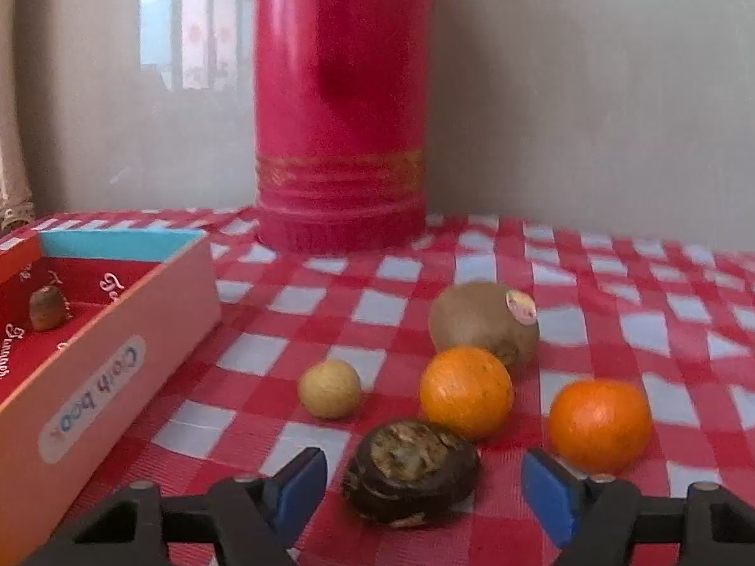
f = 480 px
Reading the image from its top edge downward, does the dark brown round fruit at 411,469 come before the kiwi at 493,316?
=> no
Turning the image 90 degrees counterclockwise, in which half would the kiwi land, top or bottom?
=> top
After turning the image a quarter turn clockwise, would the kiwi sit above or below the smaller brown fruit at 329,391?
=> below
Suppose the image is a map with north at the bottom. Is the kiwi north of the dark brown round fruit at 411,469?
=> no
